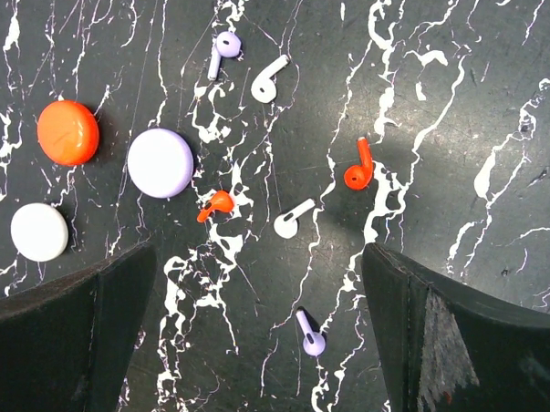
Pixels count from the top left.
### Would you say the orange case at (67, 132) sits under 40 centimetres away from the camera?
Yes.

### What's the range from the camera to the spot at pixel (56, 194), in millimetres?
The spot at pixel (56, 194) sits about 305 millimetres away.

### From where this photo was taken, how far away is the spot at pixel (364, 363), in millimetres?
The camera is 252 millimetres from the spot at pixel (364, 363).

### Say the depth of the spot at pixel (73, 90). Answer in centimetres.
About 28.4 centimetres.

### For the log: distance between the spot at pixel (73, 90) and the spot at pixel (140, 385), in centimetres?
roughly 25.4 centimetres

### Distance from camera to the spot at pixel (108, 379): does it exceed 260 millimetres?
No.

